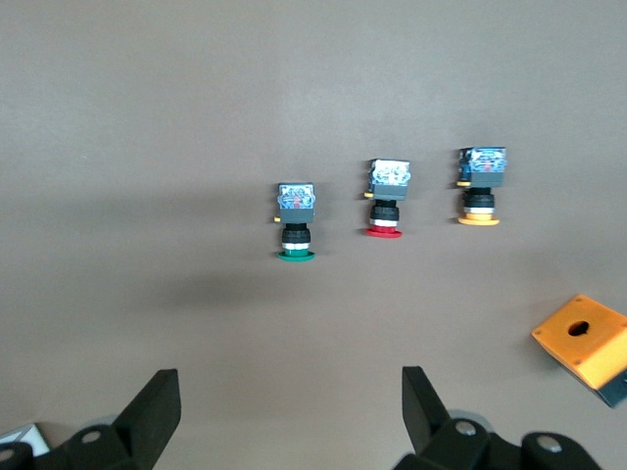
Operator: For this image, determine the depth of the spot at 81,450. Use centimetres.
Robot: 9.7cm or so.
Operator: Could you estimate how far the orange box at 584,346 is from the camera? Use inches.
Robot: The orange box at 584,346 sits about 14.8in away.
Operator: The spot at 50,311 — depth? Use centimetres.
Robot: Estimated at 40.8cm.
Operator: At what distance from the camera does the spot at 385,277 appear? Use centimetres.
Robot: Somewhere near 41.3cm.
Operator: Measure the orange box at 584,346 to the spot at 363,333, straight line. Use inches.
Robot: Looks like 8.7in.
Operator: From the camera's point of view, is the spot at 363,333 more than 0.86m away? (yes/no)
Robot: no
